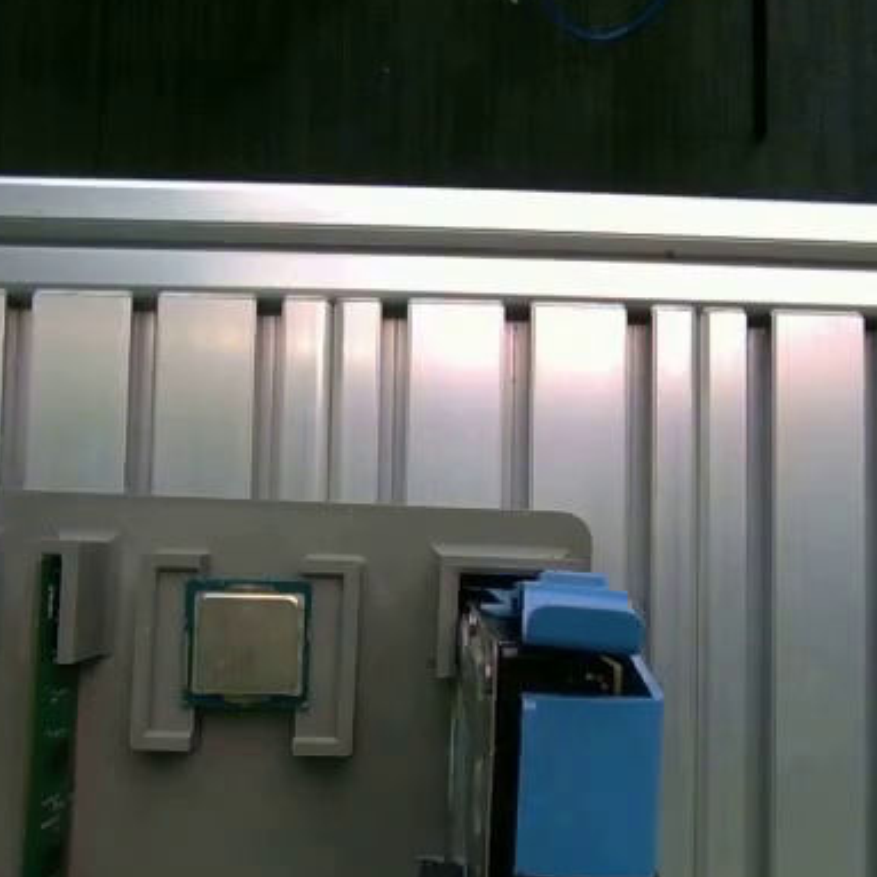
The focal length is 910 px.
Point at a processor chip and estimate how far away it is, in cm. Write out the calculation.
Location: (243, 626)
Edge pixels: (246, 707), (248, 583)
Size in the image = sqrt((248 - 246)^2 + (707 - 583)^2) = 124 px
True size ≈ 3.6 cm
Depth = focal length * true size / size in the image = 910 * 3.6 / 124 = 26.4 cm
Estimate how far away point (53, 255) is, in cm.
28.4
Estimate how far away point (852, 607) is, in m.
0.292
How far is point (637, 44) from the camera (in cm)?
112.1
